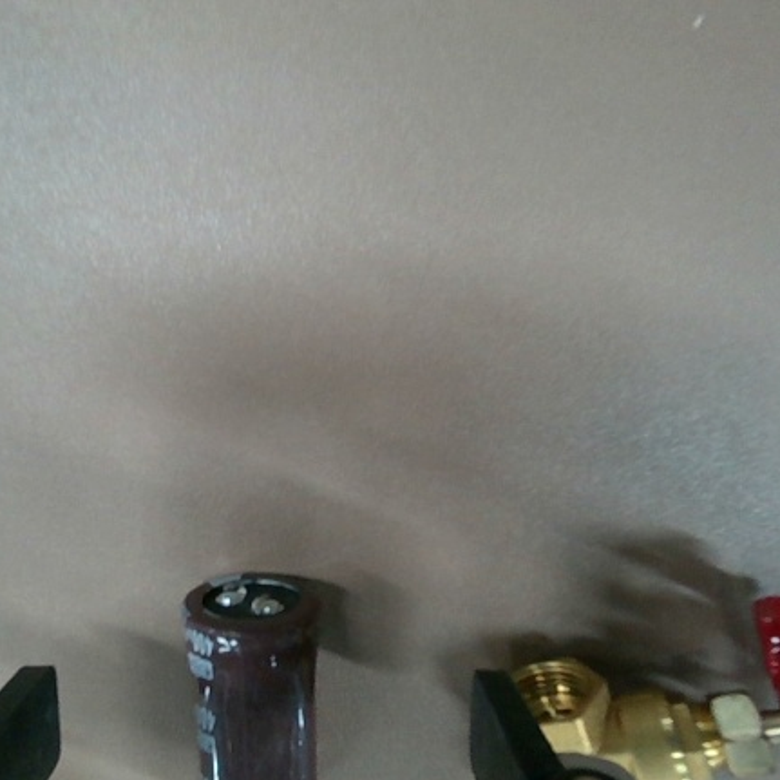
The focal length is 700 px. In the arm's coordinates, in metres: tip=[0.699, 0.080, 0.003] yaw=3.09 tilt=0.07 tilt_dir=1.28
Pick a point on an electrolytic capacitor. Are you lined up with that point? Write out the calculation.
Electrolytic capacitor: at (247, 717)
Going straight down, the gripper lands at: (264, 707)
Offset right in the picture ≈ -0.002 m
Offset up in the picture ≈ 0.009 m
Picture right, in the arm's axes = (cos(yaw), sin(yaw)) = (cos(3.09), sin(3.09)) = (-0.999, 0.052)
Picture up, in the arm's axes = (-sin(yaw), cos(yaw)) = (-0.052, -0.999)
Move = offset right × picture right + offset up × picture up = -0.002 × (-0.999, 0.052) + 0.009 × (-0.052, -0.999) = (0.002, -0.009) m
Goal = tip + move = (0.699, 0.080) + (0.002, -0.009) = (0.701, 0.071) m
Distance to move = √(0.002² + (-0.009)²) = 0.009 m
Lined up (within 0.02 m)? 0.009 < 0.02, so yes
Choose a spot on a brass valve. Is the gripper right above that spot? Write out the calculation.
Brass valve: at (627, 724)
Going straight down, the gripper lands at: (264, 707)
Offset right in the picture ≈ 0.078 m
Offset up in the picture ≈ 0.003 m
Picture right, in the arm's axes = (cos(yaw), sin(yaw)) = (cos(3.09), sin(3.09)) = (-0.999, 0.052)
Picture up, in the arm's axes = (-sin(yaw), cos(yaw)) = (-0.052, -0.999)
Move = offset right × picture right + offset up × picture up = 0.078 × (-0.999, 0.052) + 0.003 × (-0.052, -0.999) = (-0.078, 0.001) m
Goal = tip + move = (0.699, 0.080) + (-0.078, 0.001) = (0.621, 0.081) m
Distance to move = √((-0.078)² + 0.001²) = 0.078 m
Lined up (within 0.02 m)? 0.078 ≥ 0.02, so no
